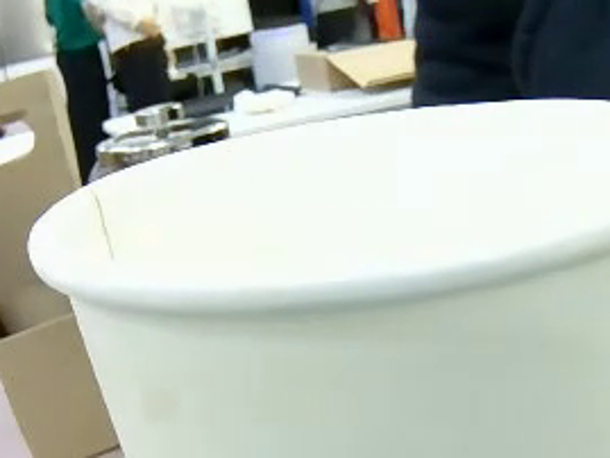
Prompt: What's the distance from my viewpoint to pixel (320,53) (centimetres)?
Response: 184 cm

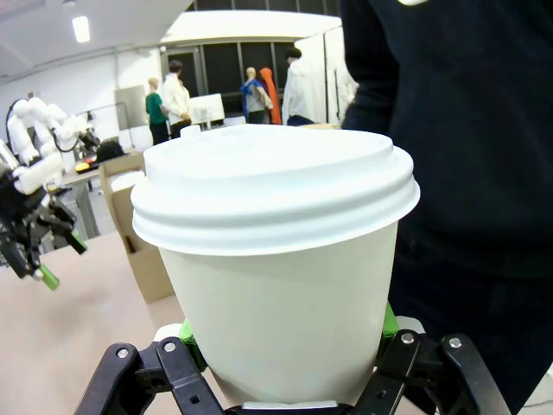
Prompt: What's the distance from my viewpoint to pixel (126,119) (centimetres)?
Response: 541 cm

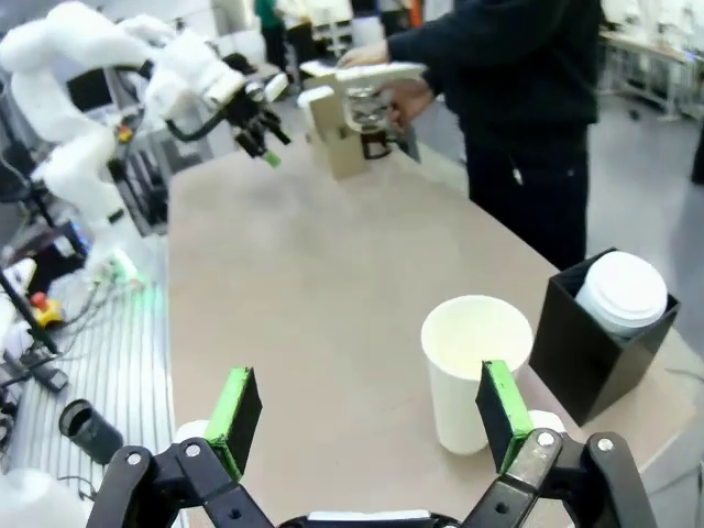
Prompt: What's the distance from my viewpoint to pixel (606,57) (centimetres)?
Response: 402 cm

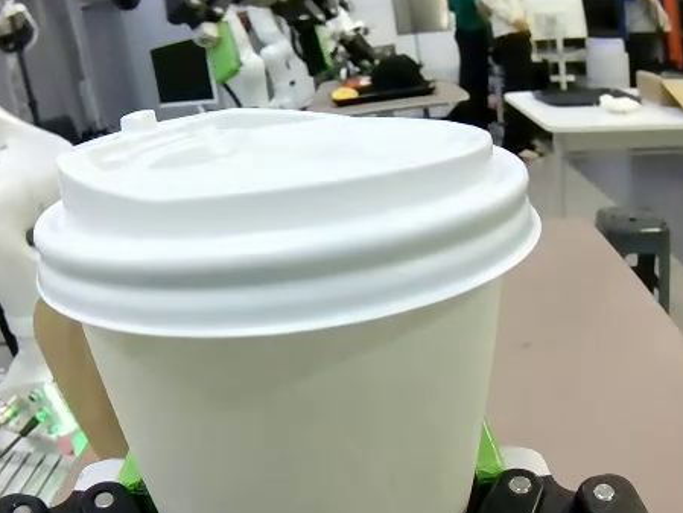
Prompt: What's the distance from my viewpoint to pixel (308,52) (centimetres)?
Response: 43 cm

